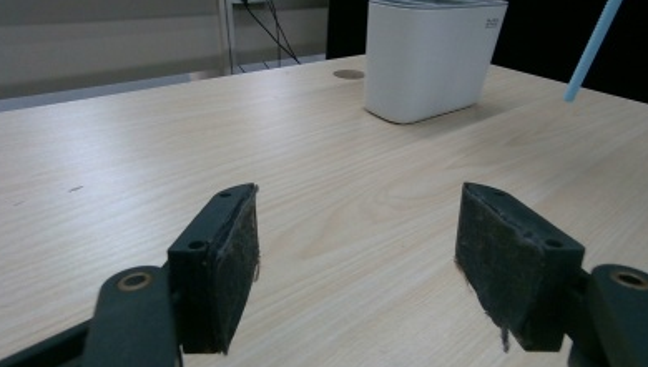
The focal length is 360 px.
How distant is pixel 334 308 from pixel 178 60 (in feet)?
5.12

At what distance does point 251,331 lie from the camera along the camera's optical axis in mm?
167

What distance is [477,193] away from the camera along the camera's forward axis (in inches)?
3.66

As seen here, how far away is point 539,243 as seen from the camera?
0.07 meters

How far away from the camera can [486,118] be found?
393 mm

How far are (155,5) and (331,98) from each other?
1.25 meters

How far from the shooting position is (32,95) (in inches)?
49.82

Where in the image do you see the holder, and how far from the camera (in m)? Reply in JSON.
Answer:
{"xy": [431, 58], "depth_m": 0.337}

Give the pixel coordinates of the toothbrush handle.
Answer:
(595,40)

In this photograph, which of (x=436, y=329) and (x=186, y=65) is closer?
(x=436, y=329)

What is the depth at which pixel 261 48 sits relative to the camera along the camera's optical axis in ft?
5.49

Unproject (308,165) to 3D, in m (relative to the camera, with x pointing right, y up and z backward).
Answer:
(-0.013, 0.015, -0.296)

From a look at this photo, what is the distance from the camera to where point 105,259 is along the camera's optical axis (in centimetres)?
20.1

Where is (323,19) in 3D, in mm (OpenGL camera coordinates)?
(-3, 809, -1769)

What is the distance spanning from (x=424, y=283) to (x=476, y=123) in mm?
245

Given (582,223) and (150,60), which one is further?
(150,60)

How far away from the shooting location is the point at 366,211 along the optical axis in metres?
0.25

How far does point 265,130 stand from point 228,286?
28.7 centimetres

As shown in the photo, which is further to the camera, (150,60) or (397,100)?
(150,60)
